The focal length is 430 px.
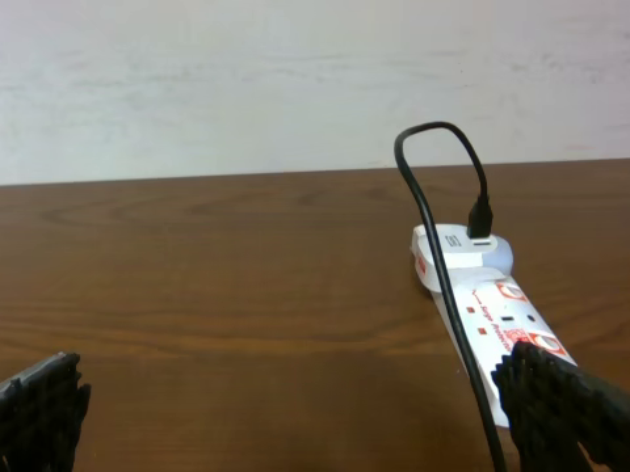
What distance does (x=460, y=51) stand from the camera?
1.803ft

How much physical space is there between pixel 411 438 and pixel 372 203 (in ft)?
1.015

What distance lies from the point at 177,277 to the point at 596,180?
527 millimetres

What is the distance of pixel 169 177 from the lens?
2.027 feet

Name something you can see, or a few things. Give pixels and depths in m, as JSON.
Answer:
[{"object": "plug", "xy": [481, 219], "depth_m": 0.341}]

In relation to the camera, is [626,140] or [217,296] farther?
[626,140]

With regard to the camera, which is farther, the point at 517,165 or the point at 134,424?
the point at 517,165

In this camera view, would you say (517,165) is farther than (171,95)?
Yes

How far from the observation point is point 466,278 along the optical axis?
0.336 meters

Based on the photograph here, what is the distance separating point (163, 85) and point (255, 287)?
0.330 metres

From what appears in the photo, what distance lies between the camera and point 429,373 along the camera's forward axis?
0.304 m

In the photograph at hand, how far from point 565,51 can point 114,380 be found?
0.624 metres

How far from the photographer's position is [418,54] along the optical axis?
54.9 cm

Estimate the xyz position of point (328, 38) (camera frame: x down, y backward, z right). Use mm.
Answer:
(-247, -533, 17)

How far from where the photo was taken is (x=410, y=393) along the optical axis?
289 mm

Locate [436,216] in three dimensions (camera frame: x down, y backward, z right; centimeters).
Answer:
(-2.2, -49.6, 13.6)

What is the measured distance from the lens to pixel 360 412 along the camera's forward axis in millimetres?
277

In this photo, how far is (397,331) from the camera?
340 millimetres
